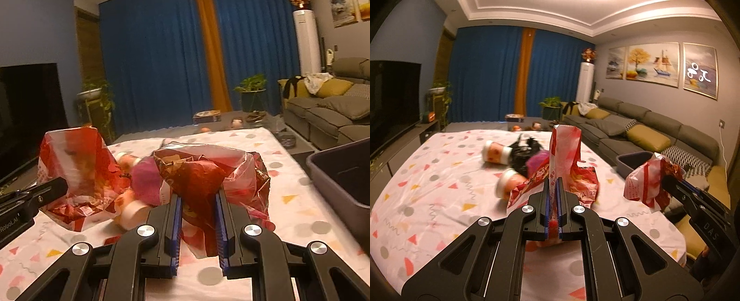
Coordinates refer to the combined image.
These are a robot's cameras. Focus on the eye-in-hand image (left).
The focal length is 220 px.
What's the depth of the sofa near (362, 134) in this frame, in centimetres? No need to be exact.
109 centimetres.
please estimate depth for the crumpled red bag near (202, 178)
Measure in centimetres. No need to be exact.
11 centimetres.
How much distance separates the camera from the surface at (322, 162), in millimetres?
382 millimetres.
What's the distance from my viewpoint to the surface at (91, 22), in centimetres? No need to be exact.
284 centimetres.
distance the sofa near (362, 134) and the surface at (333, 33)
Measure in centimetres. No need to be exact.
216 centimetres.
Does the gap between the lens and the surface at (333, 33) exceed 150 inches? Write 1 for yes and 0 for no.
0
